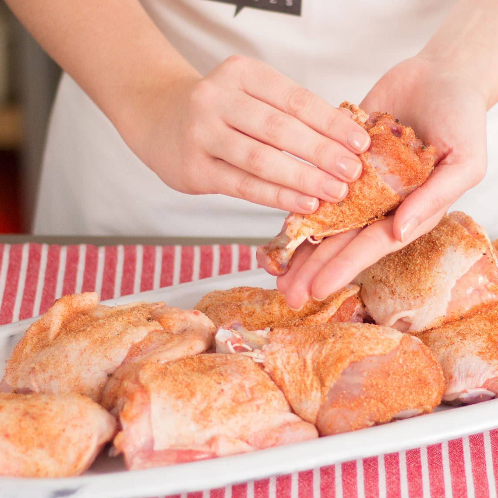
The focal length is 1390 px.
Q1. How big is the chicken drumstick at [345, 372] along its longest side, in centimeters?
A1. approx. 13.1 cm

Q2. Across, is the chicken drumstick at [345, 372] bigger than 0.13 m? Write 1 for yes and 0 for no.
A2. 0

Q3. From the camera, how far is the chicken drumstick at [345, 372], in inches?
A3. approx. 30.9 in

